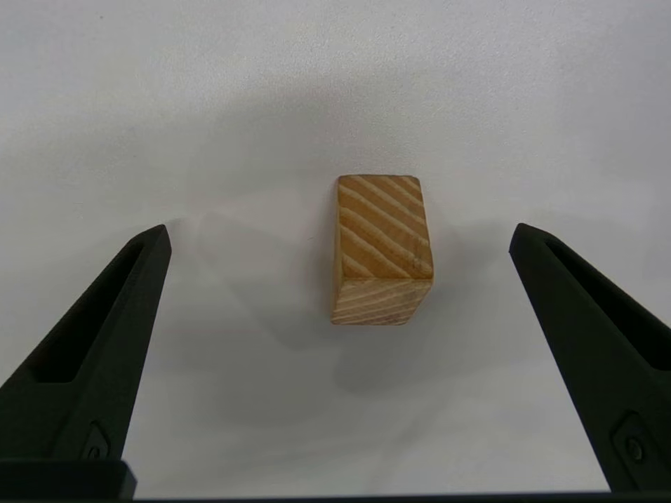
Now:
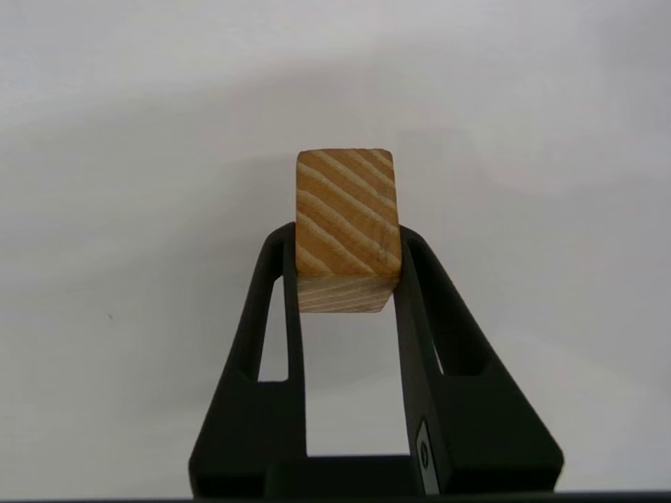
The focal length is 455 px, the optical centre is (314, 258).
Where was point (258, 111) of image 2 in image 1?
[266, 215]
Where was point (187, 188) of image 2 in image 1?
[181, 300]
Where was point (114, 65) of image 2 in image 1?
[97, 164]
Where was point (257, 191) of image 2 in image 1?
[263, 303]
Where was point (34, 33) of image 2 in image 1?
[4, 129]
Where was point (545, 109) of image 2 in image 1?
[591, 209]
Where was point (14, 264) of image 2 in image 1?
out of view
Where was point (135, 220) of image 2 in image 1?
hidden
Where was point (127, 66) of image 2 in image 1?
[113, 166]
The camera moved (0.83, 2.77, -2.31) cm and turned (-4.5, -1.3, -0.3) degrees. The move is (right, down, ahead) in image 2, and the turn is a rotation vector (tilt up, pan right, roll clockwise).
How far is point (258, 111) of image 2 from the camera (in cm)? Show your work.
In image 1: (266, 215)
Lens distortion: small
Corrected for the turn = (266, 215) rotated by (4.5, 1.3, 0.3) degrees = (276, 179)
Shift in y = 179 - 111 = 68 px
Pixels from centre = 179 - 258 = -79 px
Depth = (focal length × move down - pixels from centre × move ahead) / shift = (455 × 2.77 - (-79) × (-2.31)) / 68 = (1260.35 - 182.49) / 68 = 1077.86 / 68 = 15.9 cm
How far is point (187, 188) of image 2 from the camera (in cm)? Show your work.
In image 1: (181, 300)
Lens distortion: small
Corrected for the turn = (181, 300) rotated by (4.5, 1.3, 0.3) degrees = (193, 263)
Shift in y = 263 - 188 = 75 px
Pixels from centre = 263 - 258 = 5 px
Depth = (focal length × move down - pixels from centre × move ahead) / shift = (455 × 2.77 - 5 × (-2.31)) / 75 = (1260.35 - (-11.55)) / 75 = 1271.9 / 75 = 17.0 cm
